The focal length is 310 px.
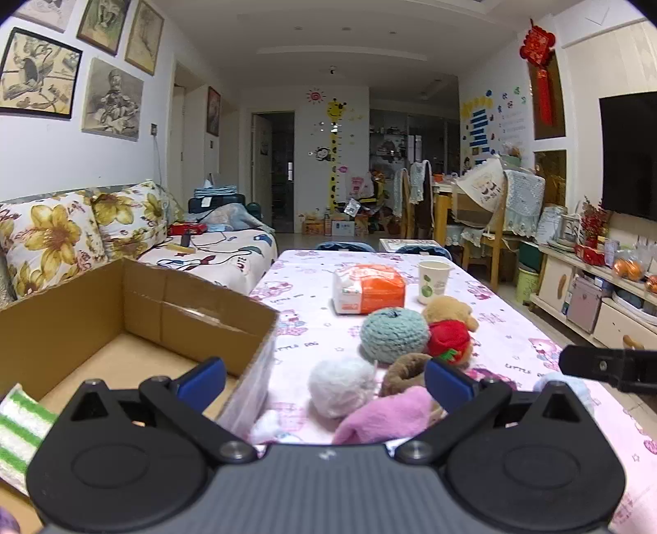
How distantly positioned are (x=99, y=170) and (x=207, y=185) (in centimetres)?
83.0

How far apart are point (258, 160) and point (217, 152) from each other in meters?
1.294

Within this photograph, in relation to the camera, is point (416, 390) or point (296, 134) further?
point (296, 134)

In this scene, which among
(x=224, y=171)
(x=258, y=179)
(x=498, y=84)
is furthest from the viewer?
(x=258, y=179)

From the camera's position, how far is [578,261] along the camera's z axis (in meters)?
1.164

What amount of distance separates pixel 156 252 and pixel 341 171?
10.631ft

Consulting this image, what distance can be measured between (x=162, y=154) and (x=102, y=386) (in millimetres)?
2389

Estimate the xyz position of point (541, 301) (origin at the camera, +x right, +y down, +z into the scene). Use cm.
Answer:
(128.1, 7.9, 150.2)

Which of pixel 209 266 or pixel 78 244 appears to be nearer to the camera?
pixel 78 244

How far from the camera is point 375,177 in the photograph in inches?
162.43

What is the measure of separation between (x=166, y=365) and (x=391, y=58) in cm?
367.5

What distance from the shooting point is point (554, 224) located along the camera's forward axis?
1.508 m

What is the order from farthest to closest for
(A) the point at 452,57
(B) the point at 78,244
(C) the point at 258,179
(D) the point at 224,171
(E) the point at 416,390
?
(C) the point at 258,179 > (D) the point at 224,171 > (A) the point at 452,57 > (B) the point at 78,244 > (E) the point at 416,390

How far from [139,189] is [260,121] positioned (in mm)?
3459

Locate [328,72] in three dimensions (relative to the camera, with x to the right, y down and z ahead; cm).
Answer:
(2.3, -271.6, 317.4)

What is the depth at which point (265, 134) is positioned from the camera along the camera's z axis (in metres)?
4.396

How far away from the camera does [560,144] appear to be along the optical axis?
1.464 meters

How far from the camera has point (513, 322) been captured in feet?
1.641

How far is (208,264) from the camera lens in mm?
1209

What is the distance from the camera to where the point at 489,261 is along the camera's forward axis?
2121 mm

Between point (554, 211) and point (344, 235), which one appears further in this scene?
point (344, 235)

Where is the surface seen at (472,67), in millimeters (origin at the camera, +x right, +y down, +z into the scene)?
(1601, -2430, 2442)

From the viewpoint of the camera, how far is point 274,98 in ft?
12.166
